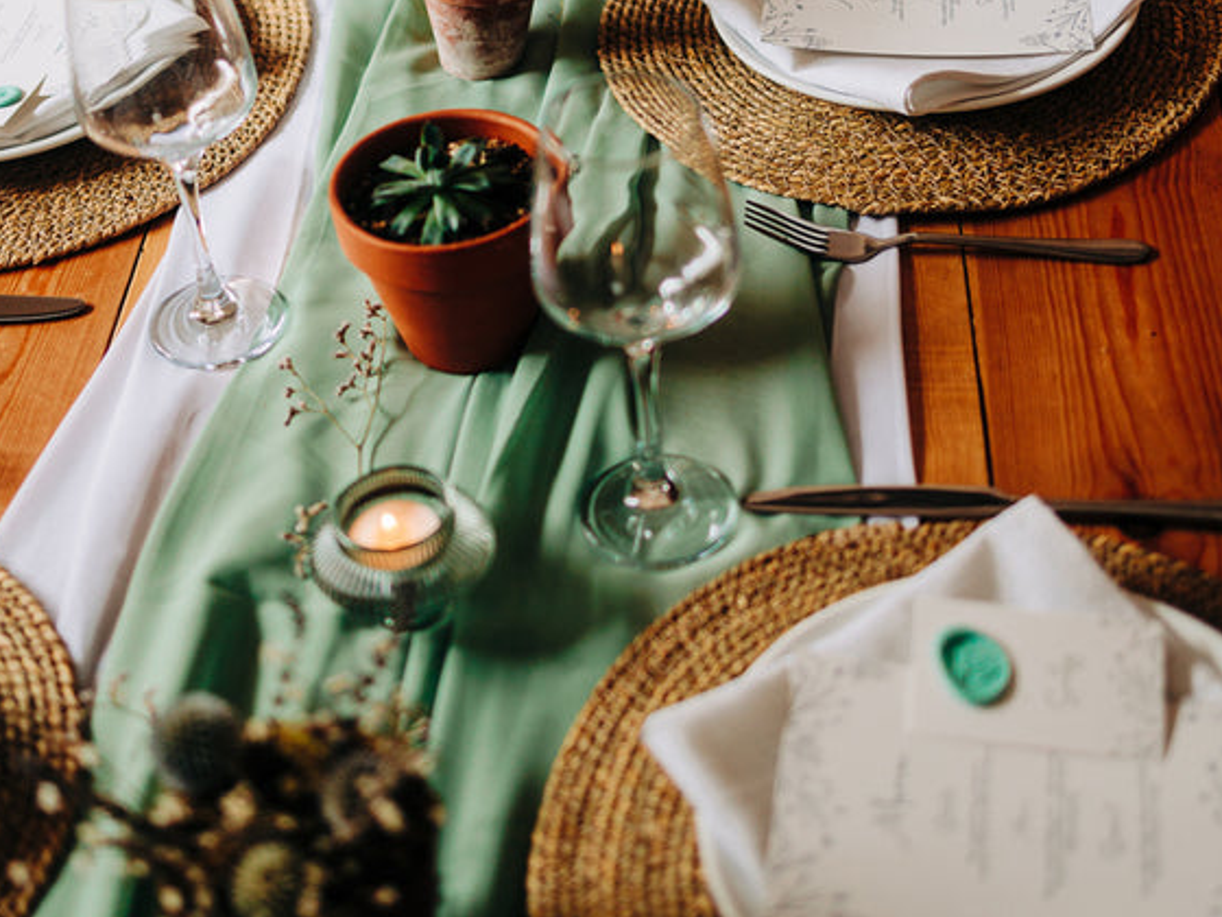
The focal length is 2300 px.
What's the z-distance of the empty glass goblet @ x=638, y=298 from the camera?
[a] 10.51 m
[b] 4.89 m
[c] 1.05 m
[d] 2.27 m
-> [c] 1.05 m
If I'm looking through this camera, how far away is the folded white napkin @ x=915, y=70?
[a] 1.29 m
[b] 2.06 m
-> [a] 1.29 m
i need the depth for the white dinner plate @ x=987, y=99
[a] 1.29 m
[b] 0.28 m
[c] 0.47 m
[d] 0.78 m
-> [a] 1.29 m
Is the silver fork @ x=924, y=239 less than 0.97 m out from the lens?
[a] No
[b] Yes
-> [a] No
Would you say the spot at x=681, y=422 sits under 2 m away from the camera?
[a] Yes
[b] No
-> [a] Yes
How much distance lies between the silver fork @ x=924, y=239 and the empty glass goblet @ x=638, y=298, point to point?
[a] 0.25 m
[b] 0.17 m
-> [a] 0.25 m
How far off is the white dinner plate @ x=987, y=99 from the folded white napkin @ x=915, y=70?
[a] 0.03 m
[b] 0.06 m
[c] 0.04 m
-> [c] 0.04 m
